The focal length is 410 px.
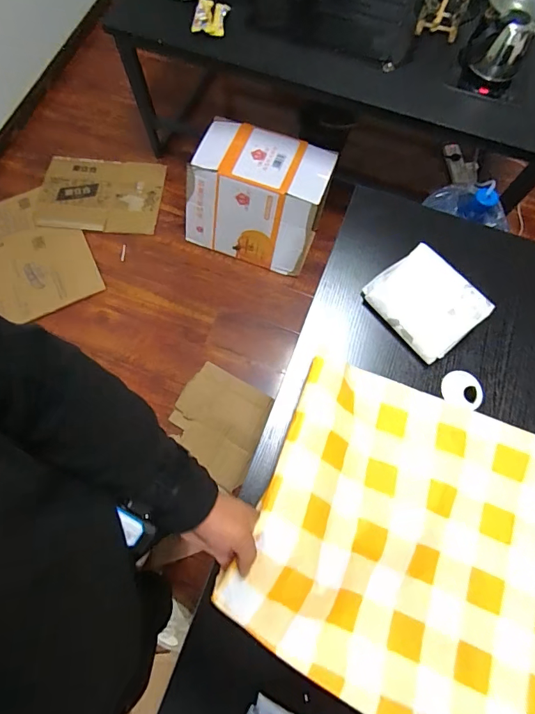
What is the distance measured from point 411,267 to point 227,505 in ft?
1.332

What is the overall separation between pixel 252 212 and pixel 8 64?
76.5 centimetres

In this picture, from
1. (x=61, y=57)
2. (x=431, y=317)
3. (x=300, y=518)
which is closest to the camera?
(x=300, y=518)

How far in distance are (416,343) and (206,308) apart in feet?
2.829

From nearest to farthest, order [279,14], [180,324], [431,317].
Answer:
[431,317], [279,14], [180,324]

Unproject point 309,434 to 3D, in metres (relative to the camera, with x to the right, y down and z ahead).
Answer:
(0.050, 0.090, 0.511)

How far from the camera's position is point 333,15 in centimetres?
101.3

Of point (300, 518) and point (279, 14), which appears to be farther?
point (279, 14)

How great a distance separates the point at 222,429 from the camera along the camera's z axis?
1245 millimetres

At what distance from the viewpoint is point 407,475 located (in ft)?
1.833

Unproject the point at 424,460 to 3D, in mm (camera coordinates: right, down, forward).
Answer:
(208, 133, 566)

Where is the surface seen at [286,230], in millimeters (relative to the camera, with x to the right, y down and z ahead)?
(57, -398, 1239)

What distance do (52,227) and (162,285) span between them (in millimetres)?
456

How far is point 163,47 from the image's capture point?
990 mm

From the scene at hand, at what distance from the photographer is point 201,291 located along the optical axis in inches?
52.93

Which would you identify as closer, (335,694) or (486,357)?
(335,694)

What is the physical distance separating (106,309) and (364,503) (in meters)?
1.077

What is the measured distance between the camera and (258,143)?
116.6 cm

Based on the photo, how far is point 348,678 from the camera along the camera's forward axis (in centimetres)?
49.0

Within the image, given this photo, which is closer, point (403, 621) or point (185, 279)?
point (403, 621)

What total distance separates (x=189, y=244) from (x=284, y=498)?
1085 millimetres

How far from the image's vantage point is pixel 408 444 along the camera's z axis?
574 mm

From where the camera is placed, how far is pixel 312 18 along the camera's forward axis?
1.010m
